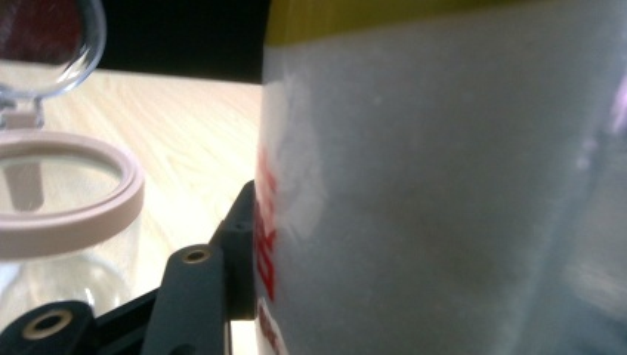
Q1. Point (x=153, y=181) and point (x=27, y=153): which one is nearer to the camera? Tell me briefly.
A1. Of point (x=153, y=181) and point (x=27, y=153), nearest the camera position is point (x=27, y=153).

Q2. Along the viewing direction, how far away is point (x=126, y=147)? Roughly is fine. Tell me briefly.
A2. Measured from the camera, point (x=126, y=147) is 35 centimeters away.

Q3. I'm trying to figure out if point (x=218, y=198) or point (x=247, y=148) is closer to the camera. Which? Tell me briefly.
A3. Measured from the camera, the closer of point (x=218, y=198) and point (x=247, y=148) is point (x=218, y=198).

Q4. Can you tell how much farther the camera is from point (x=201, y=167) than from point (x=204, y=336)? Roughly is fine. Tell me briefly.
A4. The camera's distance to point (x=201, y=167) is greater than its distance to point (x=204, y=336) by 31 centimeters.

